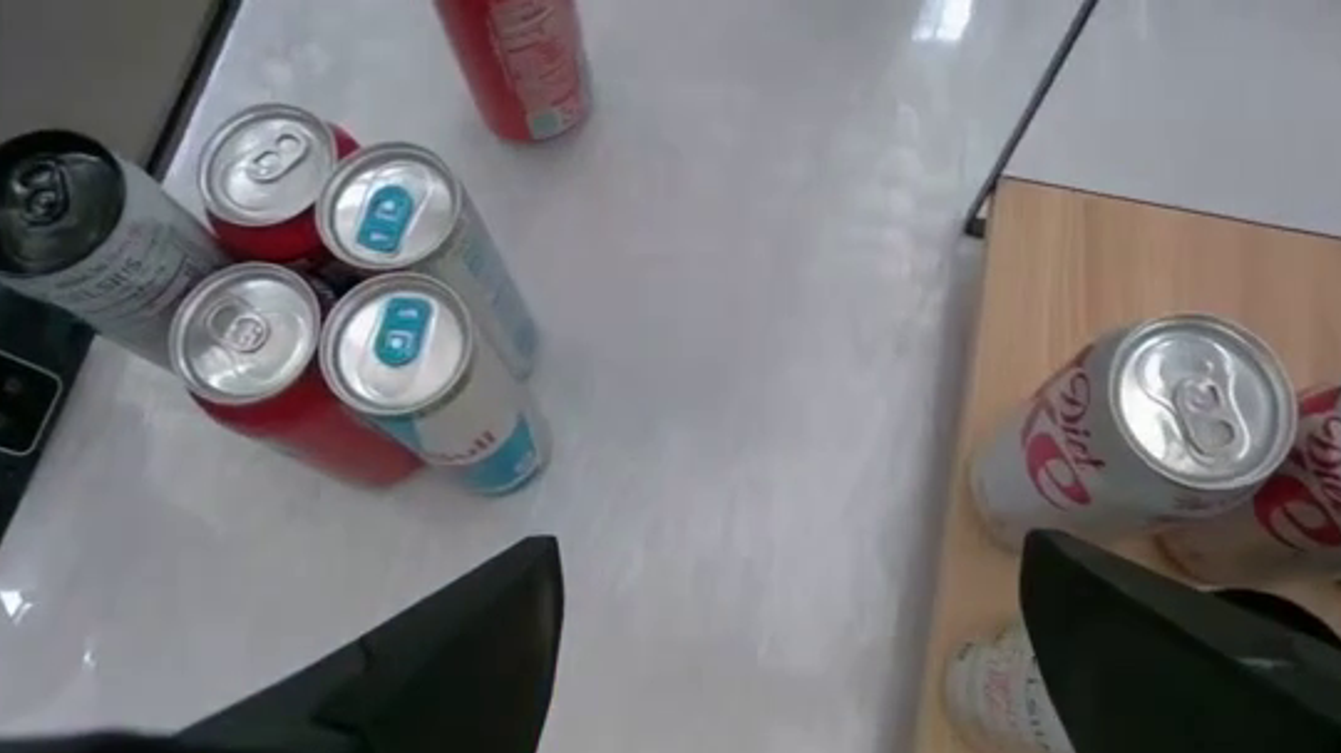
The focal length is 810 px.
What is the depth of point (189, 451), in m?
0.402
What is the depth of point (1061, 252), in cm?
37.6
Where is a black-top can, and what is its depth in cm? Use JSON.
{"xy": [75, 227], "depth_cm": 26.2}
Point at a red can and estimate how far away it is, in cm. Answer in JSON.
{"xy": [247, 326], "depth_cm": 28.6}
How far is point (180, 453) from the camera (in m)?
0.402
